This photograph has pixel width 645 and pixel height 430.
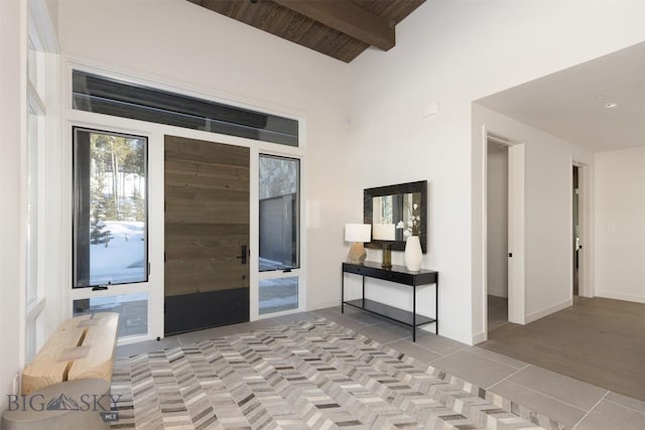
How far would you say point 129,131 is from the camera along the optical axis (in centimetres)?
344

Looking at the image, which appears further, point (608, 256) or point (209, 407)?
point (608, 256)

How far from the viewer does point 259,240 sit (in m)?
4.30

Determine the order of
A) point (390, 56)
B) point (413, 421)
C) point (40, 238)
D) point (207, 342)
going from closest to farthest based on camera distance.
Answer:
1. point (413, 421)
2. point (40, 238)
3. point (207, 342)
4. point (390, 56)

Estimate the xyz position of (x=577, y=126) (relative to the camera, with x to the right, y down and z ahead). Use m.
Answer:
(3.45, -1.20, 4.24)

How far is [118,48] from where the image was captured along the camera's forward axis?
3.33 meters

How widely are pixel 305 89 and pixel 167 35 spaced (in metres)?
1.90

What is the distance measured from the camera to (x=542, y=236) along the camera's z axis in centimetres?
442

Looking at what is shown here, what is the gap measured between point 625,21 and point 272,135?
144 inches

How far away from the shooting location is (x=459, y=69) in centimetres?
355

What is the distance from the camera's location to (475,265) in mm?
3471

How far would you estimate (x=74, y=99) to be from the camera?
3.16 m

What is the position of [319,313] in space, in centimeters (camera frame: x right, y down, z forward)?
(-4, 144, 457)

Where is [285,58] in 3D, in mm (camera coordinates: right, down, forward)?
(-531, -2257, 4539)

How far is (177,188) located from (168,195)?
0.43 ft

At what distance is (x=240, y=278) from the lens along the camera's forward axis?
4137 mm

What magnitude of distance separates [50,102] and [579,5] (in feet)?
15.7

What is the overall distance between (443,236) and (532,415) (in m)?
1.94

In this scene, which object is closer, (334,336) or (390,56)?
(334,336)

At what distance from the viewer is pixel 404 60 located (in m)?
4.27

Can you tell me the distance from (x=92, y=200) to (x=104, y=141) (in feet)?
2.11

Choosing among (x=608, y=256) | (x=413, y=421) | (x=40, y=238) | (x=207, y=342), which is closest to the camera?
(x=413, y=421)

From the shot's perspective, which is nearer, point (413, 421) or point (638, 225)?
point (413, 421)
